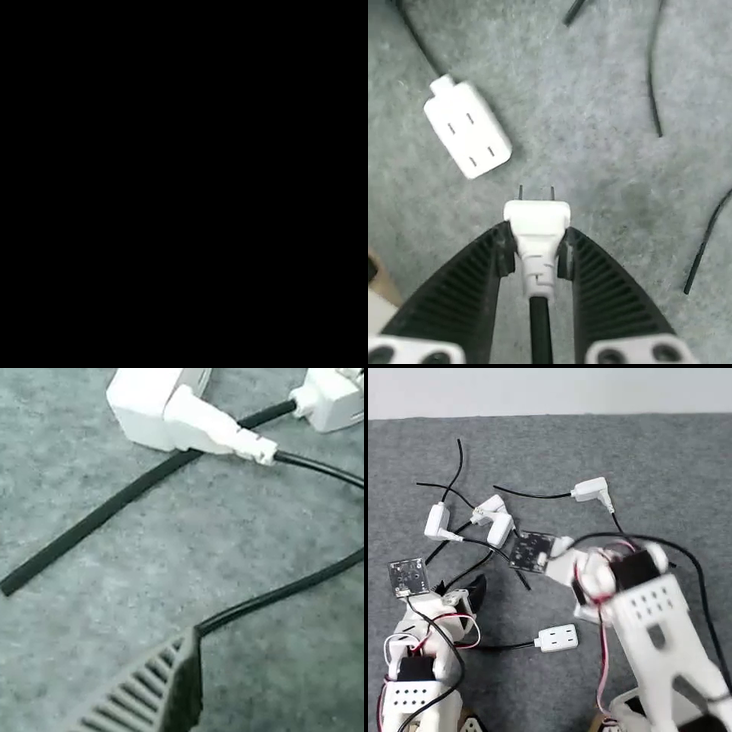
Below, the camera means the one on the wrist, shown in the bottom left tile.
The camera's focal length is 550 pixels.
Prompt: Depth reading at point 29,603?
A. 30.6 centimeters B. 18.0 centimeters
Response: B

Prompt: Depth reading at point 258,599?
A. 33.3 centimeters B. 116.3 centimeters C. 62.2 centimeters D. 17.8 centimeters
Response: D

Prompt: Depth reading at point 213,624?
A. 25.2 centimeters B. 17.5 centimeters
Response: B

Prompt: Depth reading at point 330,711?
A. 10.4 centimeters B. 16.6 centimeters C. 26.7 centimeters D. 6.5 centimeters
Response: B

